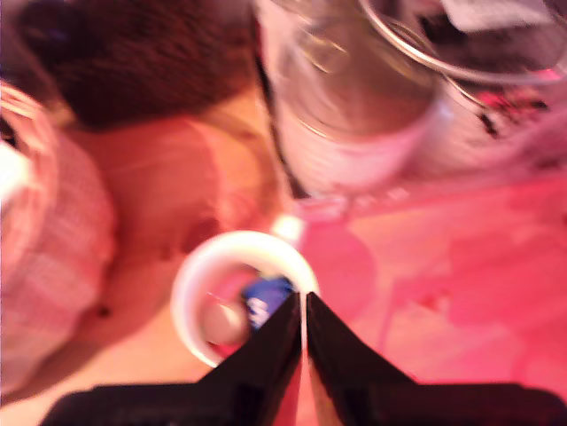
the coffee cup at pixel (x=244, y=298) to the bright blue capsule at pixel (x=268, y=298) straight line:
2.4 centimeters
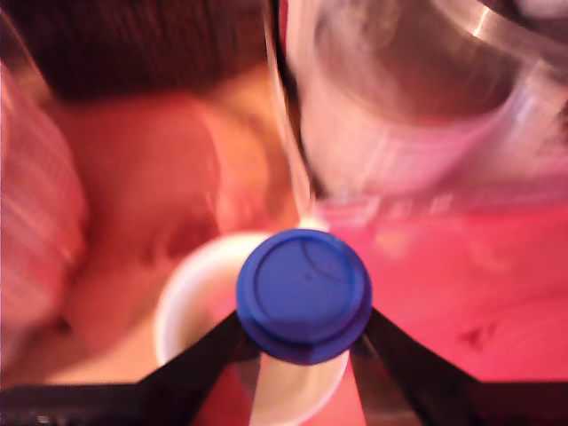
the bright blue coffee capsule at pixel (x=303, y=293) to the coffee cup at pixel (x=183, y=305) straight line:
10.4 centimeters
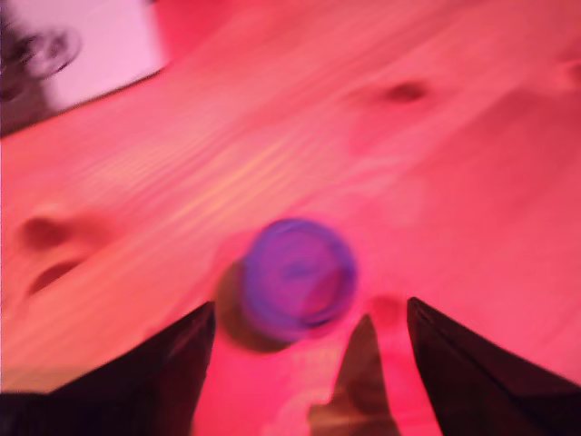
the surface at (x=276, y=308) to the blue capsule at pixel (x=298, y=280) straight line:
1.0 centimeters
